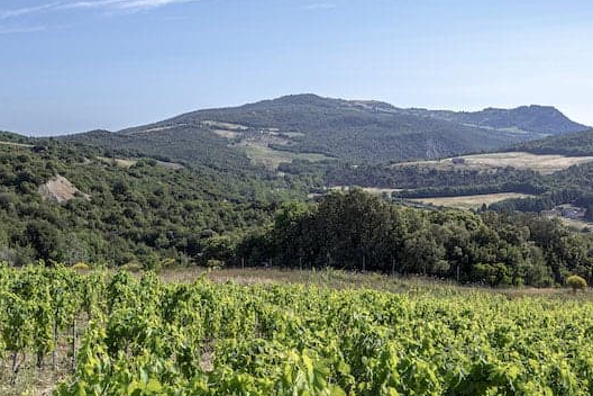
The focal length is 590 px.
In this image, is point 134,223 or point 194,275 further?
point 134,223

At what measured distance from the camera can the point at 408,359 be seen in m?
7.36

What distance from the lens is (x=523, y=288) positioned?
1648 inches

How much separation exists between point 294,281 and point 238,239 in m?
19.7

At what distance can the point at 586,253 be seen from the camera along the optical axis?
52.6m

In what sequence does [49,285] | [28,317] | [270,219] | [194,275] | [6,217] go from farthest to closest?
[270,219] > [6,217] > [194,275] > [49,285] > [28,317]

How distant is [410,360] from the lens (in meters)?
7.29

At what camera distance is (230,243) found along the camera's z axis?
166 feet

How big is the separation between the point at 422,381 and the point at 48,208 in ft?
155

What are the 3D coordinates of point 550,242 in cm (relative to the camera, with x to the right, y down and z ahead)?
(2055, 381, 5144)

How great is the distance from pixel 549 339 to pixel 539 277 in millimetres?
37563

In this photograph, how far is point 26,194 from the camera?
49424 millimetres

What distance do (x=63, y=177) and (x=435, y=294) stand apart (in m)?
40.0

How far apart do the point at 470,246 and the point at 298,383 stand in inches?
1697

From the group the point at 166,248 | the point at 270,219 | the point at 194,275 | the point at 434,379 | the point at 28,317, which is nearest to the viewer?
the point at 434,379

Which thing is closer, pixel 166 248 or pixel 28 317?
pixel 28 317

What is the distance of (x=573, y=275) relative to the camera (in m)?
50.2

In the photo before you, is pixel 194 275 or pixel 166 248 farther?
pixel 166 248

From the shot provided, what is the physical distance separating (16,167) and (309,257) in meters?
29.6

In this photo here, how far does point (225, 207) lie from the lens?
68.7 meters

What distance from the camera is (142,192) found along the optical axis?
6265cm

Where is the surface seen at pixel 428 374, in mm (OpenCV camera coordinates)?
(1475, 2007, 6834)

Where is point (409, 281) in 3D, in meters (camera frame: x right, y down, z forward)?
(6.97, 5.35, 38.24)
